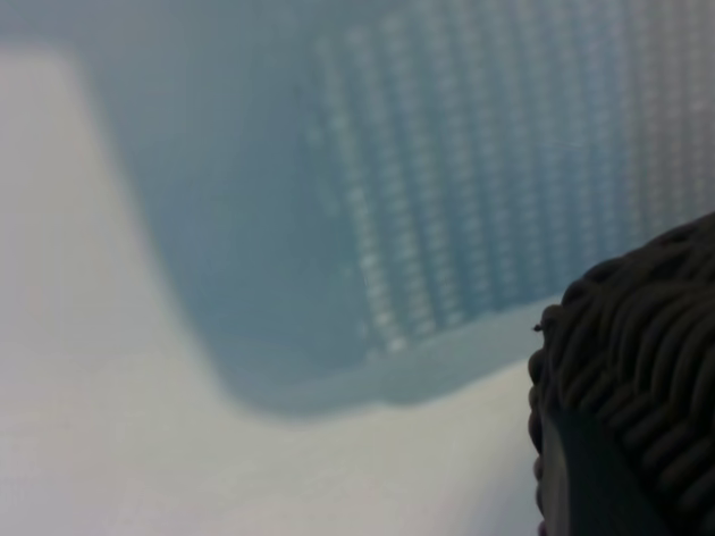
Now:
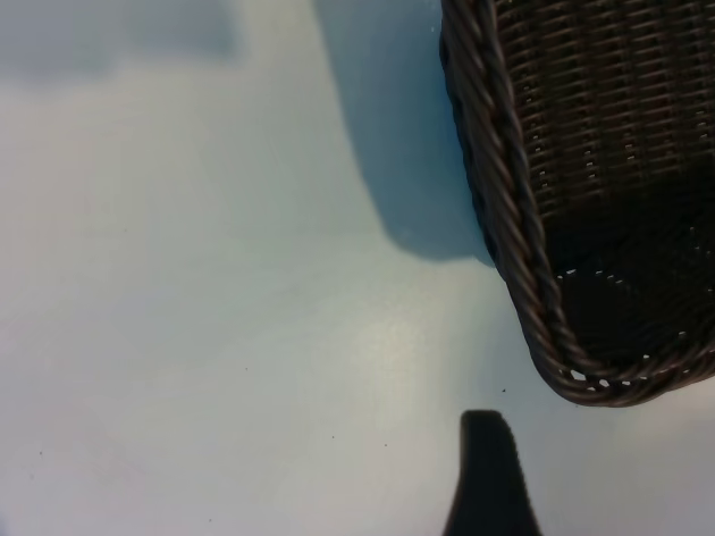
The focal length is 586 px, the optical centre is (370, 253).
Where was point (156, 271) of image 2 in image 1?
[106, 462]
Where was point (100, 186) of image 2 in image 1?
[33, 377]
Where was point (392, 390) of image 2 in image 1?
out of view
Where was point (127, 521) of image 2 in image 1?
out of view
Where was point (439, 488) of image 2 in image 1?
out of view
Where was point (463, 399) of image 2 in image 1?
out of view
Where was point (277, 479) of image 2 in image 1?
out of view
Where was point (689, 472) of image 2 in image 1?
out of view
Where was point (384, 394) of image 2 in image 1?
out of view
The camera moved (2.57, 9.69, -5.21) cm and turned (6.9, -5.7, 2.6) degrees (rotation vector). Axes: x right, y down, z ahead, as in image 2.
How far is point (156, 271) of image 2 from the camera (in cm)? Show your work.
Match in image 1: (106, 462)
Lens distortion: small
Without the rotation = (106, 462) rotated by (-6.9, 5.7, -2.6) degrees = (173, 546)
Shift in y = 546 - 271 = 275 px
Pixels from centre = 546 - 253 = 293 px
Depth = (focal length * move down - pixels from centre * move ahead) / shift = (586 * 9.69 - 293 * (-5.21)) / 275 = (5678.34 - (-1526.53)) / 275 = 7204.87 / 275 = 26.2 cm
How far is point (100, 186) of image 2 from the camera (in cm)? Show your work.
Match in image 1: (33, 377)
Lens distortion: small
Without the rotation = (33, 377) rotated by (-6.9, 5.7, -2.6) degrees = (104, 459)
Shift in y = 459 - 186 = 273 px
Pixels from centre = 459 - 253 = 206 px
Depth = (focal length * move down - pixels from centre * move ahead) / shift = (586 * 9.69 - 206 * (-5.21)) / 273 = (5678.34 - (-1073.26)) / 273 = 6751.6 / 273 = 24.7 cm
